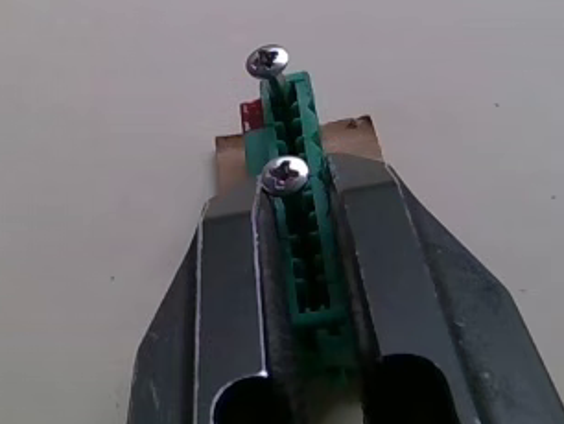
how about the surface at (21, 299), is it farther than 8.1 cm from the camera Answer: Yes.
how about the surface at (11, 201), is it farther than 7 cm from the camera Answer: Yes.
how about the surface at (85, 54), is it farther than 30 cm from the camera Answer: No.
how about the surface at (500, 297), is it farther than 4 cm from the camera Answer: Yes.
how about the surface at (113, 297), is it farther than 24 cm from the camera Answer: No.
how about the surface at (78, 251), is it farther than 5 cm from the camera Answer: Yes.
